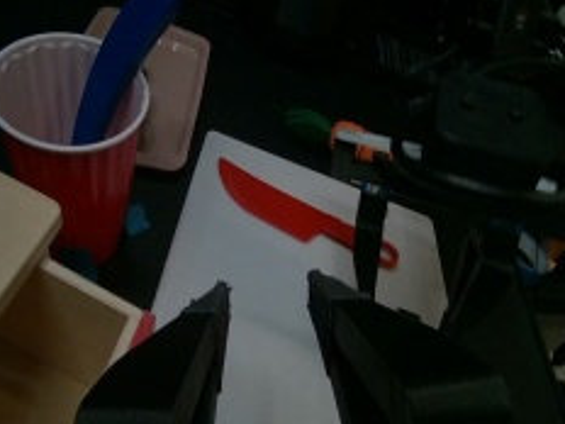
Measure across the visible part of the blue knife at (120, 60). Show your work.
Real size: about 3.0 cm
Opposite edges: (100, 48), (138, 70)
Size in the image = sqrt((138 - 100)^2 + (70 - 48)^2) = 44 px
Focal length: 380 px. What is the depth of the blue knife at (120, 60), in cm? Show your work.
Distance = focal length * real size / size in the image = 380 * 3.0 / 44 = 25.9 cm
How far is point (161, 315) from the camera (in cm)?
29.8
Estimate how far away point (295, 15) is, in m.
0.546
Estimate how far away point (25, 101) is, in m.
0.262
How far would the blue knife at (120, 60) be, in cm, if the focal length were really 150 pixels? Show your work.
Distance = focal length * real size / size in the image = 150 * 3.0 / 44 = 10.2 cm
